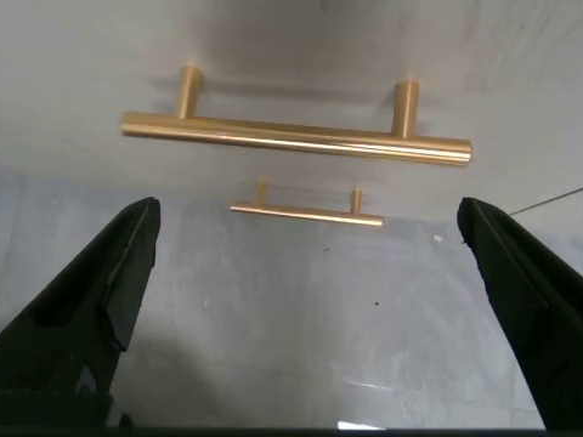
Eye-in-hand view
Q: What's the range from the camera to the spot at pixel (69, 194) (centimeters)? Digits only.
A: 62.0
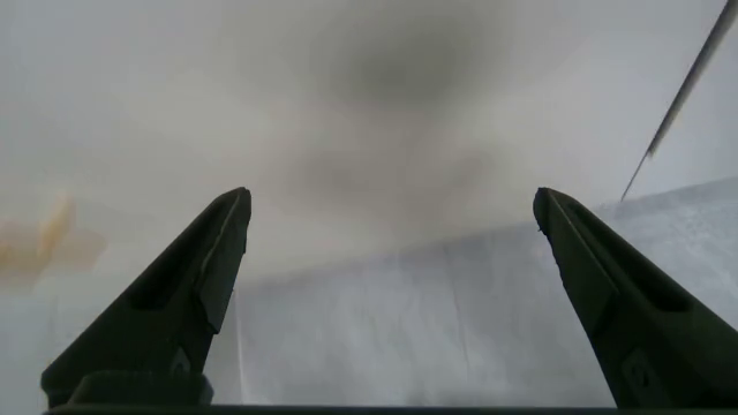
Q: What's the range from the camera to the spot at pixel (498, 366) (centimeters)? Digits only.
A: 62.5
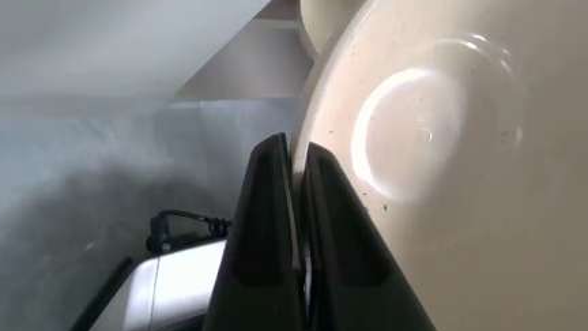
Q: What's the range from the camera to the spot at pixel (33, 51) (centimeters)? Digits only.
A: 31.4
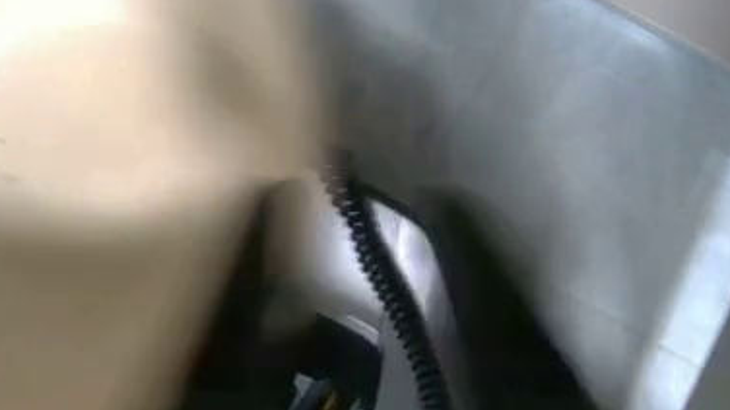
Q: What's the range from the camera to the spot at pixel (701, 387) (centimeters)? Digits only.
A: 66.3
